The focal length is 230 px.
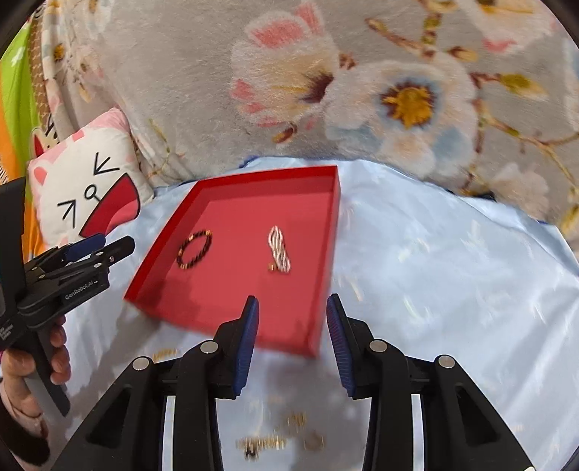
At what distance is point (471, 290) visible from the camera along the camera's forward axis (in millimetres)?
193

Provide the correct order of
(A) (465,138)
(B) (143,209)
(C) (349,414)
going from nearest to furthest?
(C) (349,414), (A) (465,138), (B) (143,209)

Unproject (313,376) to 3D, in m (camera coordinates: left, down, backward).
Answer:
(-0.022, 0.130, -0.186)

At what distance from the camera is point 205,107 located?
346 mm

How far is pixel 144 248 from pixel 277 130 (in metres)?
0.310

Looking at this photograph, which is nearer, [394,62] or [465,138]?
[394,62]

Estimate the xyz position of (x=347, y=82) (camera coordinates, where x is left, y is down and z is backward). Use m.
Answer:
(-0.072, -0.194, -0.243)

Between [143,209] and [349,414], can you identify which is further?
[143,209]

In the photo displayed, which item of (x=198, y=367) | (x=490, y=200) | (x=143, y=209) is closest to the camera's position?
(x=198, y=367)

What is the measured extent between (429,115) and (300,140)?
200mm

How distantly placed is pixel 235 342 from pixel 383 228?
0.238 m

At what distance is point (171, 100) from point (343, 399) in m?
0.514

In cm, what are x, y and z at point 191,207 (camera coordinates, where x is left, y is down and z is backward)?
(16.5, -4.8, -36.8)

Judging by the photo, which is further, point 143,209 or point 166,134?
point 143,209

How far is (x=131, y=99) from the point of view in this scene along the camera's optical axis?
0.363 m

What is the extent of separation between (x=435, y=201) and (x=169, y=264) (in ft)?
1.278

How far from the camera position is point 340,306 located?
10.6 centimetres

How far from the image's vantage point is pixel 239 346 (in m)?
0.082

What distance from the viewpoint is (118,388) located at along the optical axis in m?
0.048

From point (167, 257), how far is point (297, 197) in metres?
0.217

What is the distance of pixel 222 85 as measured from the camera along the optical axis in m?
0.301

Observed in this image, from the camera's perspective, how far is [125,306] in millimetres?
283

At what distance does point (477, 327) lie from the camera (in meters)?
0.165
